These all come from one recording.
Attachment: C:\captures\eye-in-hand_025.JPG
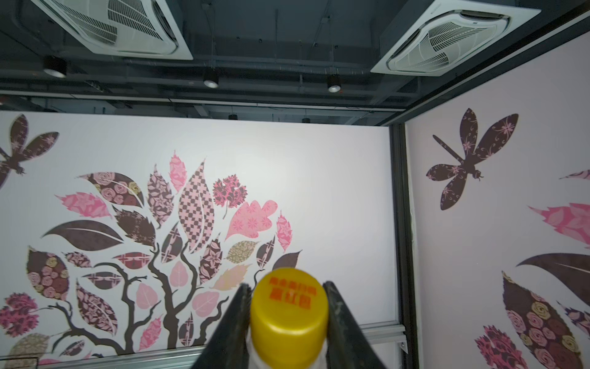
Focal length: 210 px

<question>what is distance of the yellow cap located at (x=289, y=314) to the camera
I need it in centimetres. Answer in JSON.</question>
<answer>{"value_cm": 7.3}</answer>
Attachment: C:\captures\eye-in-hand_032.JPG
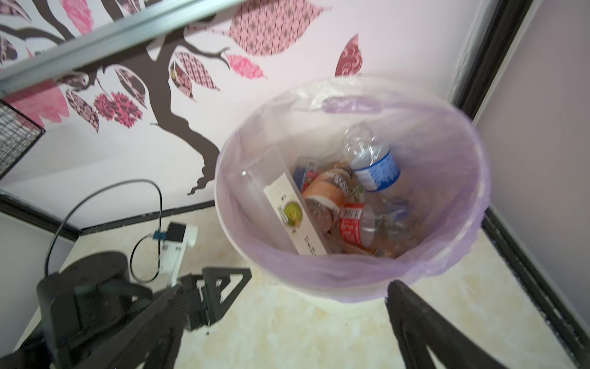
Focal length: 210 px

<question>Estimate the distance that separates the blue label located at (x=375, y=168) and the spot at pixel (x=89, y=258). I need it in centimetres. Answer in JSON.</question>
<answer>{"value_cm": 37.5}</answer>
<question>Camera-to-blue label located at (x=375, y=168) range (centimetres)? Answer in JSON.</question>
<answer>{"value_cm": 29.2}</answer>
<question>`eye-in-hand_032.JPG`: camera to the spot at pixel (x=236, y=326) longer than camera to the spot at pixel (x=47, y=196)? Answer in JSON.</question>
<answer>{"value": false}</answer>
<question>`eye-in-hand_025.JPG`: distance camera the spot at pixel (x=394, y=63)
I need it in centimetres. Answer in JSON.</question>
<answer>{"value_cm": 230.1}</answer>
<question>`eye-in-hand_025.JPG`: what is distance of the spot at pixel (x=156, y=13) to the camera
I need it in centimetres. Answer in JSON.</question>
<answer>{"value_cm": 155.7}</answer>
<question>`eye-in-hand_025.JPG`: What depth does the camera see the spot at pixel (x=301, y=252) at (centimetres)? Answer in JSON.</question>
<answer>{"value_cm": 54.5}</answer>
